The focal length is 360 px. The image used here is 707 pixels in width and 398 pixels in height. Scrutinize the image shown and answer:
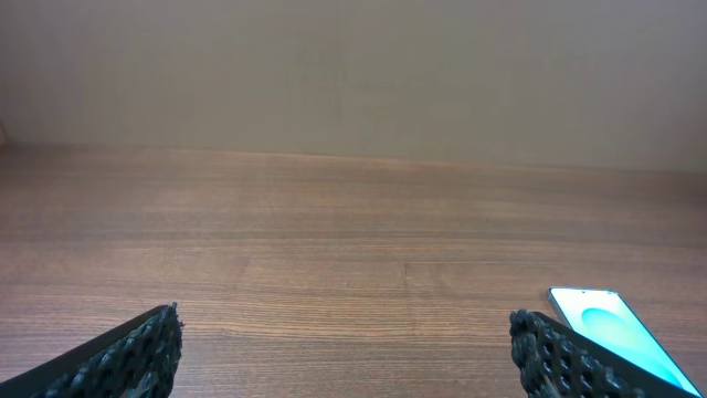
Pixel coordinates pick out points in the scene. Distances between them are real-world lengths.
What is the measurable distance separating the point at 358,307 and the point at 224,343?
11.7 centimetres

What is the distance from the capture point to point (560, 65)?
56.7 cm

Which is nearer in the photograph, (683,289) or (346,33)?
(683,289)

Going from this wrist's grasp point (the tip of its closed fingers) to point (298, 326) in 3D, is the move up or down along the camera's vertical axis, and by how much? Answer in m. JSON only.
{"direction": "down", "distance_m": 0.074}

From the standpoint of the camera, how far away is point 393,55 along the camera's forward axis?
0.556 m

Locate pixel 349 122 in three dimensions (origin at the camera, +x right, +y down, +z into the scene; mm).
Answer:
(-8, -133, 608)

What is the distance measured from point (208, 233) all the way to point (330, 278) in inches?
6.23

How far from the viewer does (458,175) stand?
59.5cm

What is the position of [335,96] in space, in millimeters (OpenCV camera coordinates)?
(-31, -170, 586)

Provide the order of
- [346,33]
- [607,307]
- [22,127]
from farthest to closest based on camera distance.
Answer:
[22,127], [346,33], [607,307]

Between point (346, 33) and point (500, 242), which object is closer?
point (500, 242)

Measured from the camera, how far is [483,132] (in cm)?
62.2

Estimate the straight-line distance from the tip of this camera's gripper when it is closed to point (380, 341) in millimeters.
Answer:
221

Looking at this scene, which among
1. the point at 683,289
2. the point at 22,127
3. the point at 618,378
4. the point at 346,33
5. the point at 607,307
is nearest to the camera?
the point at 618,378

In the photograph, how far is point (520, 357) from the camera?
9.8cm

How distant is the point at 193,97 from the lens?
0.583 m

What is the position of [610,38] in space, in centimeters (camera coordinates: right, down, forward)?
(39.6, -25.1, 54.8)

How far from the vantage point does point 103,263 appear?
1.176 ft

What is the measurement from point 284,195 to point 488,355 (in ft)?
1.066

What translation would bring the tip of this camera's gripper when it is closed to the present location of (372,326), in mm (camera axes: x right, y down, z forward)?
(17, 76, 216)

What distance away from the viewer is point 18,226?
15.82 inches

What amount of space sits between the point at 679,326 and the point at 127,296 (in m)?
0.513

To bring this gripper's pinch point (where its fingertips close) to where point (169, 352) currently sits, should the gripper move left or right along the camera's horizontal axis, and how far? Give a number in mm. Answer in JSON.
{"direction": "left", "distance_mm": 46}

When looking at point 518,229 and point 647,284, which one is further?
point 518,229

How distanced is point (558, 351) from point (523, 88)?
0.597 meters

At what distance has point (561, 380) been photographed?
79 mm

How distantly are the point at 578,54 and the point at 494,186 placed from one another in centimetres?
24.5
